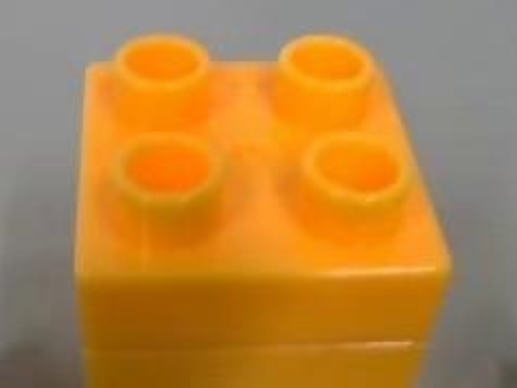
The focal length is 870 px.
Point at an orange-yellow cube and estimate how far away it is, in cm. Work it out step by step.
Pixel: (253, 286)
Endpoints: (75, 274), (447, 274)
Size in pixels = 447 - 75 = 372 px
True size ≈ 3.2 cm
Distance = focal length × true size / size in pixels = 870 × 3.2 / 372 = 7.5 cm
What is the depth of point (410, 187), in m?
0.082
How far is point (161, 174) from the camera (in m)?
0.079
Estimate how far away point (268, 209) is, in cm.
7.9
